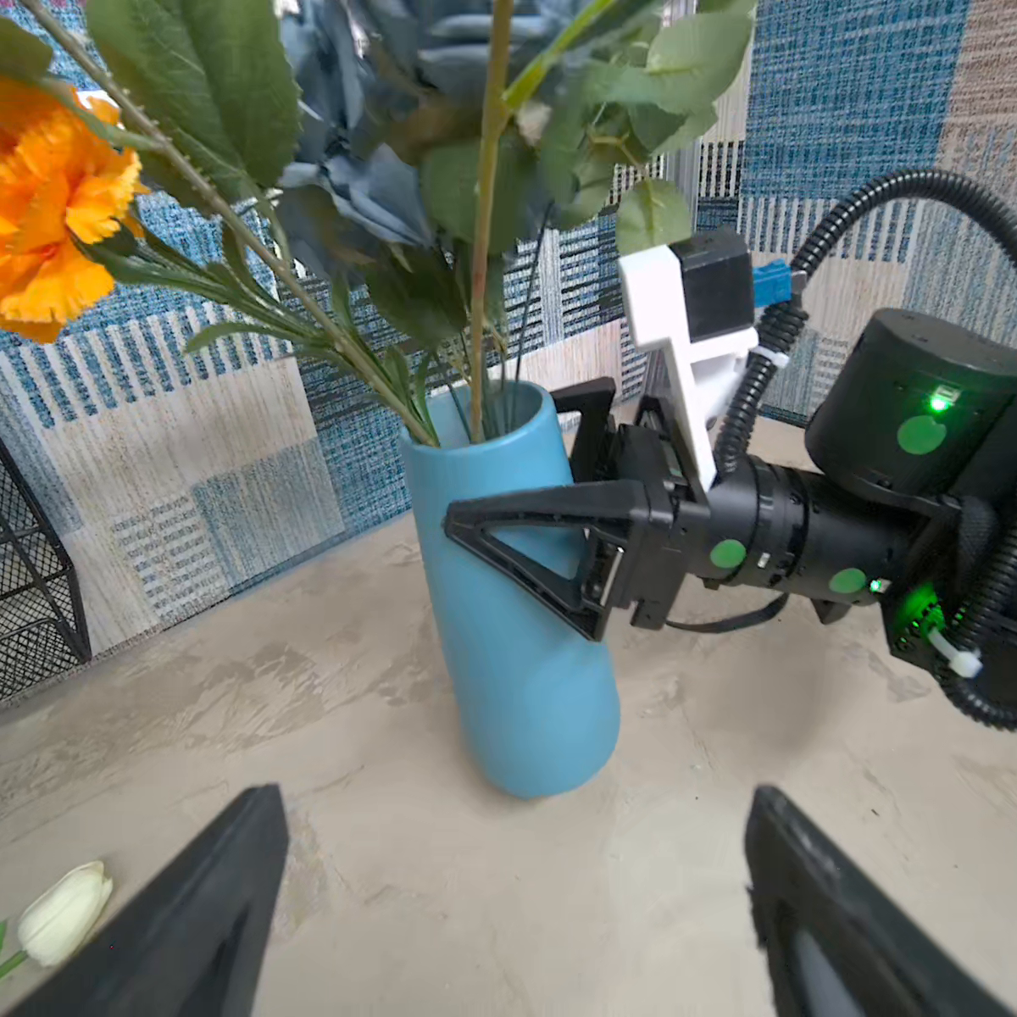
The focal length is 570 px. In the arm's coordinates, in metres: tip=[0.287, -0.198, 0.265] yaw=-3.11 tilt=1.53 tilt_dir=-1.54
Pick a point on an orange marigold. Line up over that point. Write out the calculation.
Orange marigold: pixel (52, 188)
Going straight down, the gripper lands: below the image
Offset right in the image ≈ -0.115 m
Offset up in the image ≈ 0.121 m
Image right, in the arm's axes = (cos(yaw), sin(yaw)) = (cos(-3.11), sin(-3.11)) = (-1.000, -0.032)
Image up, in the arm's axes = (-sin(yaw), cos(yaw)) = (0.032, -1.000)
Move = offset right * image right + offset up * image up = -0.115 * (-1.000, -0.032) + 0.121 * (0.032, -1.000) = (0.119, -0.117) m
New position = tip + move = (0.287, -0.198) + (0.119, -0.117) = (0.406, -0.315) m
Length of the move = sqrt(0.119^2 + (-0.117)^2) = 0.167 m
Lined up already (within 0.02 m)? 0.167 >= 0.02, so no
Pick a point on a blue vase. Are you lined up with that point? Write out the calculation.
Blue vase: pixel (532, 675)
Going straight down, the gripper lands: below the image
Offset right in the image ≈ 0.001 m
Offset up in the image ≈ 0.163 m
Image right, in the arm's axes = (cos(yaw), sin(yaw)) = (cos(-3.11), sin(-3.11)) = (-1.000, -0.032)
Image up, in the arm's axes = (-sin(yaw), cos(yaw)) = (0.032, -1.000)
Move = offset right * image right + offset up * image up = 0.001 * (-1.000, -0.032) + 0.163 * (0.032, -1.000) = (0.004, -0.163) m
New position = tip + move = (0.287, -0.198) + (0.004, -0.163) = (0.291, -0.361) m
Length of the move = sqrt(0.004^2 + (-0.163)^2) = 0.163 m
Lined up (within 0.02 m)? 0.163 >= 0.02, so no
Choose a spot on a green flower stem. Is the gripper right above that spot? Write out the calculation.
Green flower stem: pixel (141, 121)
Going straight down, the gripper lands: below the image
Offset right in the image ≈ -0.086 m
Offset up in the image ≈ 0.125 m
Image right, in the arm's axes = (cos(yaw), sin(yaw)) = (cos(-3.11), sin(-3.11)) = (-1.000, -0.032)
Image up, in the arm's axes = (-sin(yaw), cos(yaw)) = (0.032, -1.000)
Move = offset right * image right + offset up * image up = -0.086 * (-1.000, -0.032) + 0.125 * (0.032, -1.000) = (0.090, -0.122) m
New position = tip + move = (0.287, -0.198) + (0.090, -0.122) = (0.377, -0.320) m
Length of the move = sqrt(0.090^2 + (-0.122)^2) = 0.152 m
Lined up (within 0.02 m)? 0.152 >= 0.02, so no
